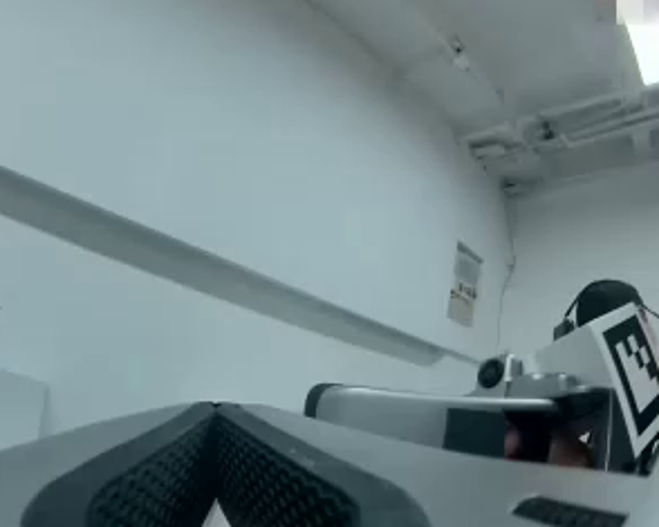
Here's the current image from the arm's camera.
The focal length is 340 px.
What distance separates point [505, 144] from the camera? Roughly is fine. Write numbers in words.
Two hundred thirty-five centimetres
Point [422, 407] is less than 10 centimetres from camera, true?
No
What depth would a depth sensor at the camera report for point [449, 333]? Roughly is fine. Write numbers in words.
Two hundred twenty-three centimetres
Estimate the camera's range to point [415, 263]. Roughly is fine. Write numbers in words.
One hundred ninety-five centimetres
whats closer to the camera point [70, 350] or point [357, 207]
Point [70, 350]
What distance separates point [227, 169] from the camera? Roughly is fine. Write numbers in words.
One hundred seventeen centimetres
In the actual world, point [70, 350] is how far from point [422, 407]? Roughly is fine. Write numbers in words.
One hundred twenty-three centimetres
